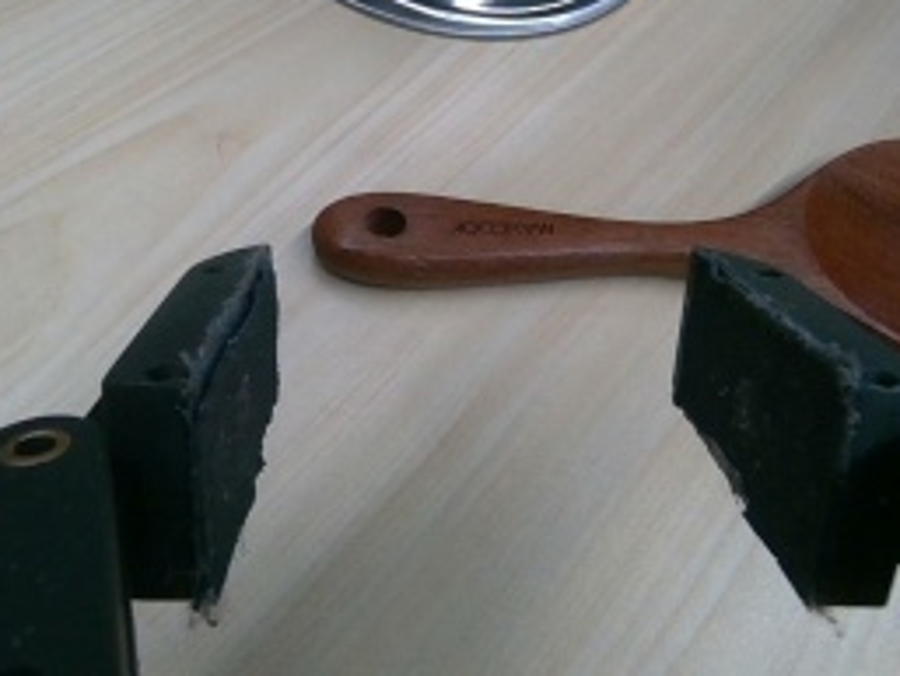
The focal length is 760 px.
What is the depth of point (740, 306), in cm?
8.7
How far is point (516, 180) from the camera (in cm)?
21.5
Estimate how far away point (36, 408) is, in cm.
16.7
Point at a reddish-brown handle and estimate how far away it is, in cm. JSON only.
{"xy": [393, 239], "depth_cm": 18.5}
